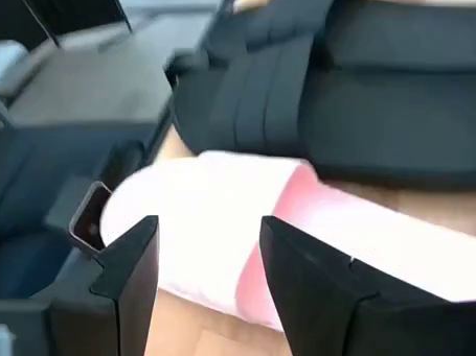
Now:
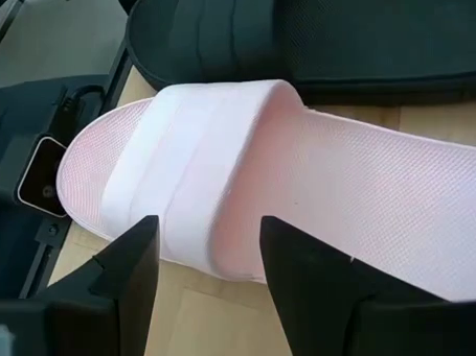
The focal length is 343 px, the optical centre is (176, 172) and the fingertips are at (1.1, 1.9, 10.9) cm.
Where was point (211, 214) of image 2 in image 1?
[242, 266]
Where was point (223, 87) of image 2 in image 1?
[253, 158]
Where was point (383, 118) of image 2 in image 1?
[384, 197]
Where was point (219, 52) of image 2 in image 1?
[251, 129]
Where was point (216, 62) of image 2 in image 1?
[248, 136]
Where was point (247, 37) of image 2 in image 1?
[276, 121]
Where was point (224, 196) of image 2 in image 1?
[253, 251]
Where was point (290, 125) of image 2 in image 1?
[306, 196]
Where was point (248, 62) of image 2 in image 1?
[275, 140]
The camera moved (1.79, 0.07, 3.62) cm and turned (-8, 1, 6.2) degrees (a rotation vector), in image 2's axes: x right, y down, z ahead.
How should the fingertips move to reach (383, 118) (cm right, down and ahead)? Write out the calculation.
Match in image 1: (384, 197)
Lens distortion: small
Without the rotation = (384, 197) rotated by (8, -1, -6.2) degrees = (376, 127)
Disparity in y = 127 - 118 = 9 px, too small to triangulate
Depth by eye: about 18.5 cm
Right of the camera: about 11.3 cm
Down from the camera: about -3.0 cm
Offset = (right, down, depth) - fingertips = (11.3, -3.0, 18.5) - (1.1, 1.9, 10.9) = (10.2, -4.9, 7.6) cm
Between the fingers? no
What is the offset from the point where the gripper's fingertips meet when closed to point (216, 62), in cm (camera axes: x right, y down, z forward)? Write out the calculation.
Match in image 1: (248, 136)
Lens distortion: small
Without the rotation = (248, 136) rotated by (8, -1, -6.2) degrees = (237, 79)
Disparity in x = 237 - 216 = 21 px
Pixels from centre = 237 - 176 = 61 px
Depth = (focal length * move right - pixels from centre * move ahead) / disparity = (343 * 1.79 - 61 * 3.62) / 21 = (613.97 - 220.82) / 21 = 393.15 / 21 = 18.7 cm
Right of the camera = (x - centre x) * depth / focal length = (216 - 176) * 18.7 / 343 = 2.2 cm
Down from the camera = (y - centre y) * depth / focal length = (62 - 172) * 18.7 / 343 = -6.0 cm
Offset = (right, down, depth) - fingertips = (2.2, -6.0, 18.7) - (1.1, 1.9, 10.9) = (1.1, -7.9, 7.8) cm
Between the fingers? no
